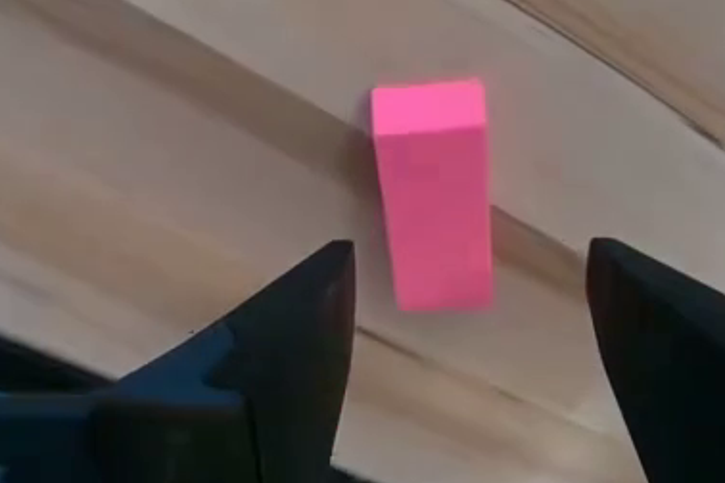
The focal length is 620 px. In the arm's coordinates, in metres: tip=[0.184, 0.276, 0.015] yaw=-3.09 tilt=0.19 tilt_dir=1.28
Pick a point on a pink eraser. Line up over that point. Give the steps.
Pink eraser: at (432, 192)
Going straight down, the gripper lands at: (479, 216)
Offset right in the image ≈ -0.010 m
Offset up in the image ≈ 0.006 m
Image right, in the arm's axes = (cos(yaw), sin(yaw)) = (cos(-3.09), sin(-3.09)) = (-0.999, -0.052)
Image up, in the arm's axes = (-sin(yaw), cos(yaw)) = (0.052, -0.999)
Move = offset right × image right + offset up × image up = -0.010 × (-0.999, -0.052) + 0.006 × (0.052, -0.999) = (0.010, -0.005) m
Goal = tip + move = (0.184, 0.276) + (0.010, -0.005) = (0.194, 0.271) m
Distance to move = √(0.010² + (-0.005)²) = 0.011 m
Lined up before moving (within 0.02 m)? 0.011 < 0.02, so yes
